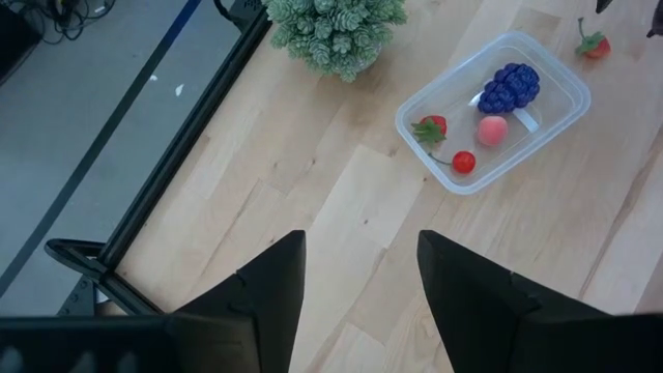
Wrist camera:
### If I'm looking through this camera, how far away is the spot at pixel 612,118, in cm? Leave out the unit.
37

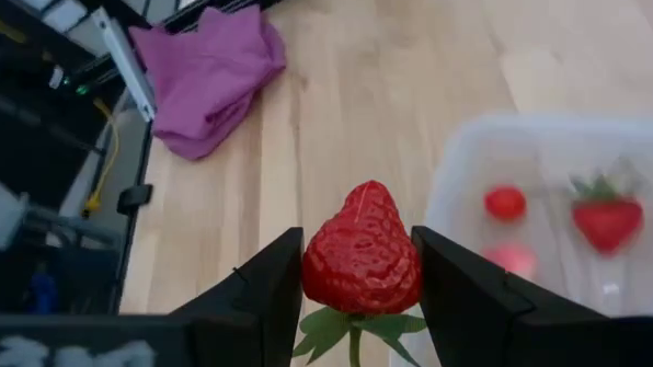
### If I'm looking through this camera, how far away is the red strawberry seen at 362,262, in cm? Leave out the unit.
8

